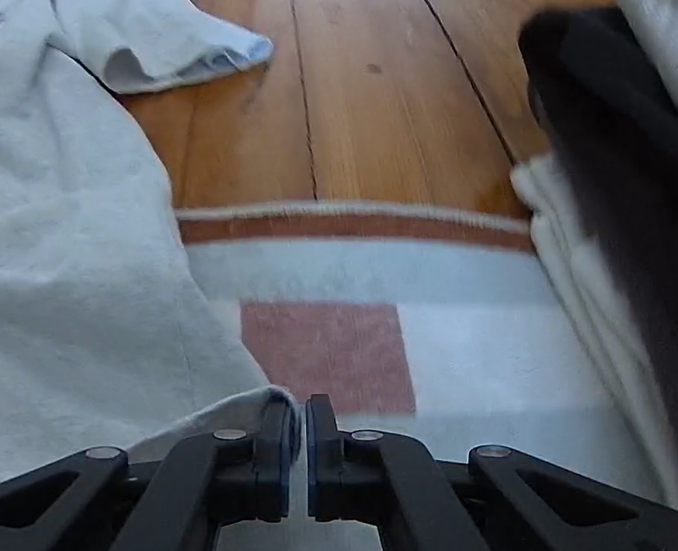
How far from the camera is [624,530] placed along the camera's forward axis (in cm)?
6.3

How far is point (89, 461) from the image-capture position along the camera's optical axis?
0.082 meters

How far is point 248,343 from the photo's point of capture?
0.816 feet

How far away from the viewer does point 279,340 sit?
0.254 m

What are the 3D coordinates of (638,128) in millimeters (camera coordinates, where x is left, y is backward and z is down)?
(-127, -219, -62)

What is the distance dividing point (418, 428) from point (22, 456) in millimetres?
154

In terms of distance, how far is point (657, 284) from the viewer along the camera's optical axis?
21.8 cm

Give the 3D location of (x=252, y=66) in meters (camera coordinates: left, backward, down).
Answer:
(0.060, -0.397, -0.149)

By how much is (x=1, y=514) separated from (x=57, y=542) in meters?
0.017

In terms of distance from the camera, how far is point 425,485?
0.263 ft

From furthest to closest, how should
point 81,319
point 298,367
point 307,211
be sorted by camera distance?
point 307,211
point 298,367
point 81,319

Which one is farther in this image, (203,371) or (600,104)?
(600,104)

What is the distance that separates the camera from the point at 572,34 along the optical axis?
252 mm

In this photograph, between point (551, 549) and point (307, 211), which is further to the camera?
point (307, 211)

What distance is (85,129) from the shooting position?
0.953ft

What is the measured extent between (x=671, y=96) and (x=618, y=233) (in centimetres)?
6.7

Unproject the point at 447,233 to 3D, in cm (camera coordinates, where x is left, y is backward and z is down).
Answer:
(-6.0, -31.7, -2.3)

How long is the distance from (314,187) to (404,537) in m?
0.267

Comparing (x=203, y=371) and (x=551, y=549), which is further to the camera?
(x=203, y=371)

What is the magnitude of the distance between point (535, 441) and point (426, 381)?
0.185ft

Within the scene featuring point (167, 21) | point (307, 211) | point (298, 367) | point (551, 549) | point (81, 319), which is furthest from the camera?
point (167, 21)

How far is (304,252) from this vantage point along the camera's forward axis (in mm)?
289

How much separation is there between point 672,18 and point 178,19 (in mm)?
327
